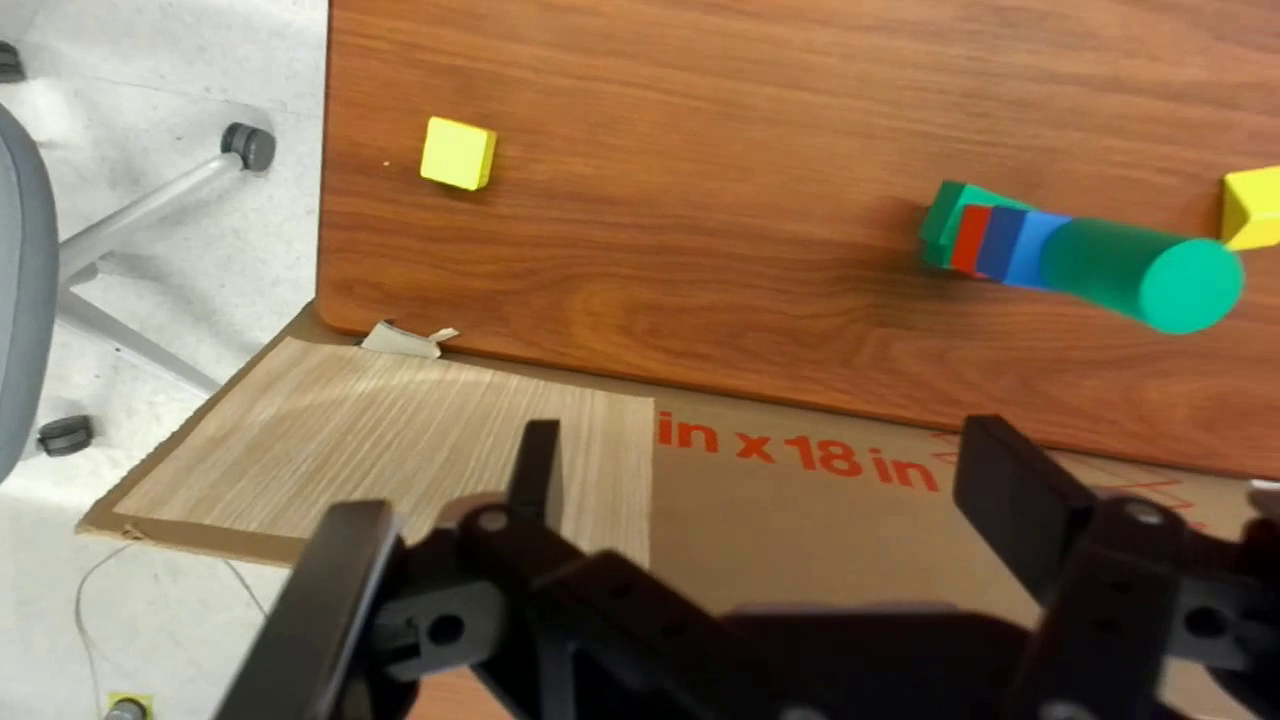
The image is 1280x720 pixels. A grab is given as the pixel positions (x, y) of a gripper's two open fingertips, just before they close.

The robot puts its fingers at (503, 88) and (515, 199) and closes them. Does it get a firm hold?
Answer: No

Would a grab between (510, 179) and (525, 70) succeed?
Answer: No

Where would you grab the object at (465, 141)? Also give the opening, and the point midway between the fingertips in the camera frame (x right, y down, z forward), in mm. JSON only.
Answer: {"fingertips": [[413, 138], [511, 167]], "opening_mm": 53, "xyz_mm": [-94, -111, 392]}

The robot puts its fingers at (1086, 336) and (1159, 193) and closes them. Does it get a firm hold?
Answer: Yes

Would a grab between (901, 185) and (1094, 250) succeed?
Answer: No

